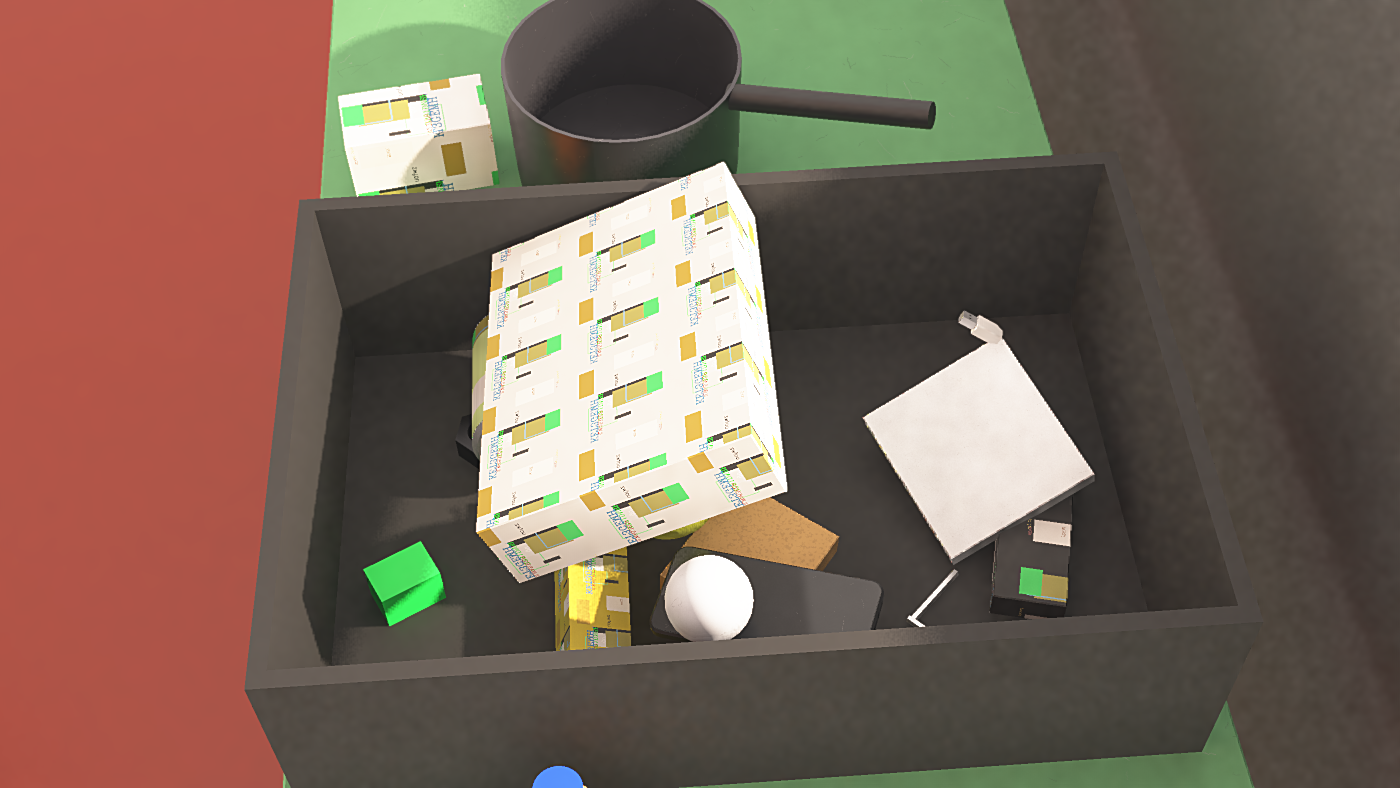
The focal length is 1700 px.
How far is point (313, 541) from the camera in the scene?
1.153 m

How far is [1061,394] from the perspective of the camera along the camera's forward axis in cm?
132.4

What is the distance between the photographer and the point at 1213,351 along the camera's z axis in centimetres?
147.0

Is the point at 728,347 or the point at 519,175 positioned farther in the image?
the point at 519,175

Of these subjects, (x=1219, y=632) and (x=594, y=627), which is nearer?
(x=1219, y=632)

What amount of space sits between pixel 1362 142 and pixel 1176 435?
242mm

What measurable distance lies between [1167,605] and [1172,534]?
0.055 metres

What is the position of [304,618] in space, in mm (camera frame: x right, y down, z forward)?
(-258, 147, 1109)

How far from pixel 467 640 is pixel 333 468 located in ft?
0.536

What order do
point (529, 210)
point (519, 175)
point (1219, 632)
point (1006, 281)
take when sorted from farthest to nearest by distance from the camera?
point (519, 175) > point (1006, 281) > point (529, 210) > point (1219, 632)

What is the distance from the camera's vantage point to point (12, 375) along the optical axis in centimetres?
235.7

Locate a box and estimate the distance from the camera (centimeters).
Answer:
(419, 138), 142.1 centimeters

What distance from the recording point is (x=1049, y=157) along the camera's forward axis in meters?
1.249

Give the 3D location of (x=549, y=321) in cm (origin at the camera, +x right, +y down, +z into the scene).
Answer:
(-10.4, -5.0, 117.2)

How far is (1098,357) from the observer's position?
4.245ft

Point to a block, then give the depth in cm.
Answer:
[405, 583], 118.9 cm

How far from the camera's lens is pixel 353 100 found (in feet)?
4.744

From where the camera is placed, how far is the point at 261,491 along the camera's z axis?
2.228m

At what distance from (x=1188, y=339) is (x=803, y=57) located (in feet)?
1.430
